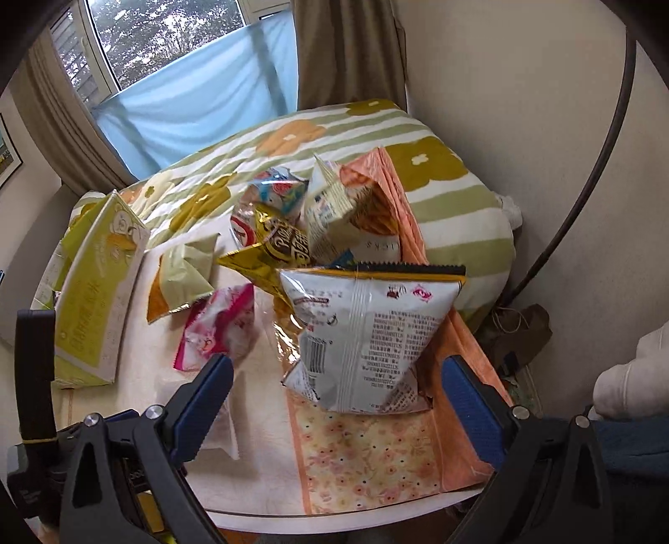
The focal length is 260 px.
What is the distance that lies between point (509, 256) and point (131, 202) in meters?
1.574

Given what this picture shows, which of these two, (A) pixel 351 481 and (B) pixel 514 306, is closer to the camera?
(A) pixel 351 481

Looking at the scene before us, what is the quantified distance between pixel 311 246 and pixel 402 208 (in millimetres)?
107

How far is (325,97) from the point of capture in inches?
42.86

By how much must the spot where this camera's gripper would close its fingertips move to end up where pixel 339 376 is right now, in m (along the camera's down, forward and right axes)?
(0.015, 0.008, 0.002)

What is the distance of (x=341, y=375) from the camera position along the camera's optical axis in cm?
13.7

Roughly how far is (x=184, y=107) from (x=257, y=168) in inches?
35.24

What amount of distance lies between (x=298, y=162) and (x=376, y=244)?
2.275ft

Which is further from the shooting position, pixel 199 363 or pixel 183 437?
pixel 199 363

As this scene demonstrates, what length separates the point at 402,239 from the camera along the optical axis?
0.212 m

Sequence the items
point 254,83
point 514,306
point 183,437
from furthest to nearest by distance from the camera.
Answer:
point 254,83 > point 514,306 > point 183,437

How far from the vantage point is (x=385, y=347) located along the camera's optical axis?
13.3 cm

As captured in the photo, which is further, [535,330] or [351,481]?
[535,330]

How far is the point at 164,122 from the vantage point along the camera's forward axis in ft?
3.456

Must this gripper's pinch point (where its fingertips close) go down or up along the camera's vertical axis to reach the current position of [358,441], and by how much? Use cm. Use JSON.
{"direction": "down", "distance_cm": 8.9}

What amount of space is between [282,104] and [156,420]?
1.624 meters

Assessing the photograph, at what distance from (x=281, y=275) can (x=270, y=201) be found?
0.446 feet

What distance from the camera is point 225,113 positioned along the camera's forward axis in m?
1.161

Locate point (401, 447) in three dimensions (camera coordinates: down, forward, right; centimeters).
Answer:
(12.7, 16.6, 5.2)

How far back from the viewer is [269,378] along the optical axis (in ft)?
0.734

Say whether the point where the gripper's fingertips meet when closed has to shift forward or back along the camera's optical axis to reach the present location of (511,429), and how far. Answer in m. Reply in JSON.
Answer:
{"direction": "back", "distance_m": 0.071}

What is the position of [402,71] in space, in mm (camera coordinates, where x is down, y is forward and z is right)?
(-1093, 942, 351)

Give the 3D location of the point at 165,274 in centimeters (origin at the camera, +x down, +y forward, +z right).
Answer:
(-1.1, 25.3, -19.7)

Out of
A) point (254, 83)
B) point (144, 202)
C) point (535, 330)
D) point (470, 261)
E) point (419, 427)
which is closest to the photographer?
point (419, 427)

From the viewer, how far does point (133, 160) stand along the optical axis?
113.1cm

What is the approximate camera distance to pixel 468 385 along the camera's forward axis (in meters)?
0.083

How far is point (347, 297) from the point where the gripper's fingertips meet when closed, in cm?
3.2
